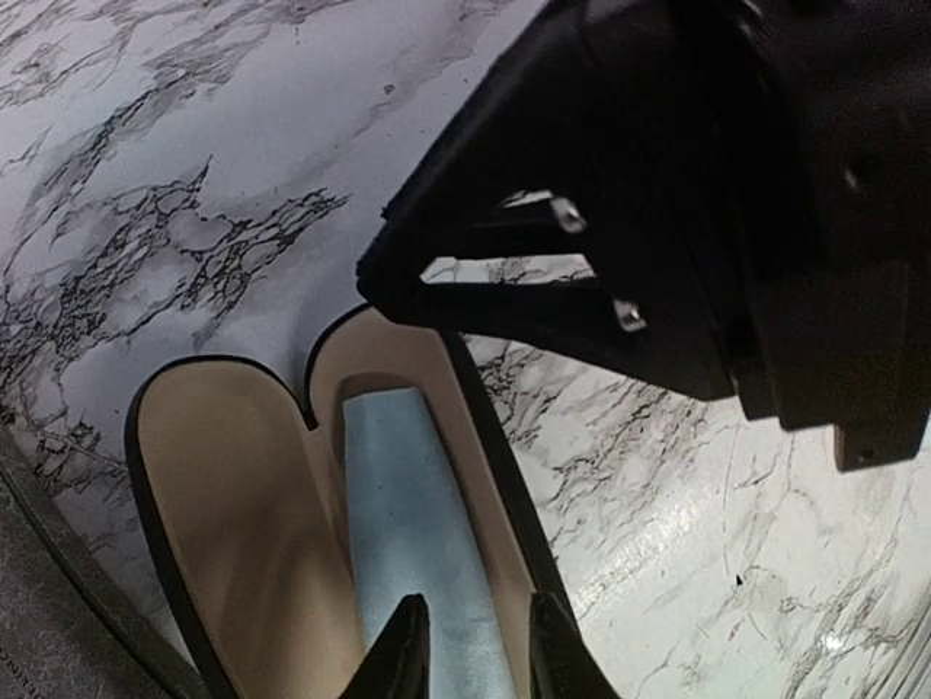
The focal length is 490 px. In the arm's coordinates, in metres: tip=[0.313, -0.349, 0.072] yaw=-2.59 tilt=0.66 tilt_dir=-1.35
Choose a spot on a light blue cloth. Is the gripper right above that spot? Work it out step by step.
Light blue cloth: pixel (412, 539)
Where the gripper would land: (458, 590)
Gap right in the image ≈ -0.010 m
Gap up in the image ≈ 0.013 m
Image right, in the arm's axes = (cos(yaw), sin(yaw)) = (cos(-2.59), sin(-2.59)) = (-0.852, -0.524)
Image up, in the arm's axes = (-sin(yaw), cos(yaw)) = (0.524, -0.852)
Move = gap right × image right + gap up × image up = -0.010 × (-0.852, -0.524) + 0.013 × (0.524, -0.852) = (0.015, -0.006) m
New position = tip + move = (0.313, -0.349) + (0.015, -0.006) = (0.328, -0.355) m
Distance to move = √(0.015² + (-0.006)²) = 0.016 m
Lined up (within 0.02 m)? 0.016 < 0.02, so yes
